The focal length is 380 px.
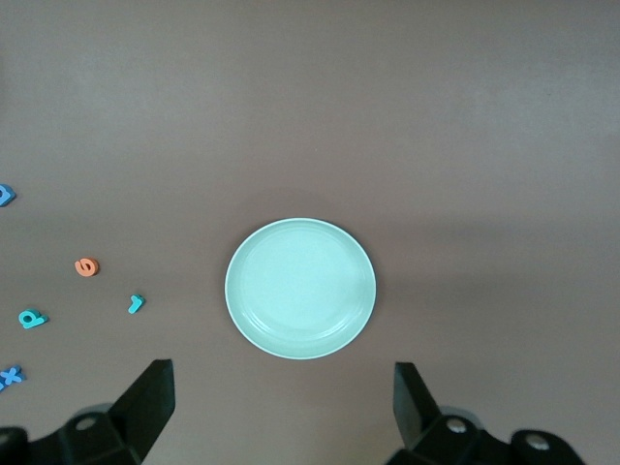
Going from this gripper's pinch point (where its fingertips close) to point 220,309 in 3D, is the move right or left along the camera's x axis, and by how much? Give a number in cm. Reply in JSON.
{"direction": "left", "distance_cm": 11.8}

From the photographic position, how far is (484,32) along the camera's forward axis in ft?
1.477

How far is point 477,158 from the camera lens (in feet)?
1.583

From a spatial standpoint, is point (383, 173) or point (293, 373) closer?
point (383, 173)

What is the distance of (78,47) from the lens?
17.70 inches

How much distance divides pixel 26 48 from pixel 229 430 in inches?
22.82

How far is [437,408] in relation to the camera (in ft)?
0.377

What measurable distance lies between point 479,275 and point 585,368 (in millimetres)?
225

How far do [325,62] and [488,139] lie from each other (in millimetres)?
228

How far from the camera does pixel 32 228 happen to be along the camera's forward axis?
1.627 ft

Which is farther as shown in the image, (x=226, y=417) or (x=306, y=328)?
(x=226, y=417)

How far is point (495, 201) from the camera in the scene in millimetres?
495

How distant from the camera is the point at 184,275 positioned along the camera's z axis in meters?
0.513

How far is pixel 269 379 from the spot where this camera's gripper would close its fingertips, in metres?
0.417

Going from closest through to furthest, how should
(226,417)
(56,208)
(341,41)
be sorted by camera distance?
(341,41) < (56,208) < (226,417)

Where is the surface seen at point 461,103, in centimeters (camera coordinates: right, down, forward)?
(18.7, -16.4, 46.7)

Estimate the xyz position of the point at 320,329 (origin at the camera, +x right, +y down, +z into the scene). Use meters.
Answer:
(0.011, 0.134, 0.526)

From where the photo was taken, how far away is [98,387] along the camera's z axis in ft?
1.804

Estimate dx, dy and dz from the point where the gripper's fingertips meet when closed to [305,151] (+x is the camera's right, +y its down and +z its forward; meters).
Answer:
(0.002, -0.165, 0.315)

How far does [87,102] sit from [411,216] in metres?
0.436

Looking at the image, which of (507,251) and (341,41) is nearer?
(341,41)

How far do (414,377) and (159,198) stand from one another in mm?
439

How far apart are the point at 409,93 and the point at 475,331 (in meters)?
0.342

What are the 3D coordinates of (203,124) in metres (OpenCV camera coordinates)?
(-0.136, -0.138, 0.470)

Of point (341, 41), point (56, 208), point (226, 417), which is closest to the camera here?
point (341, 41)

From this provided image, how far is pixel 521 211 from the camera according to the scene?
1.634 ft

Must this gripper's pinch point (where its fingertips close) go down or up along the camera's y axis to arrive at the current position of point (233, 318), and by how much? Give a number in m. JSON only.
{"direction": "down", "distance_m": 0.053}
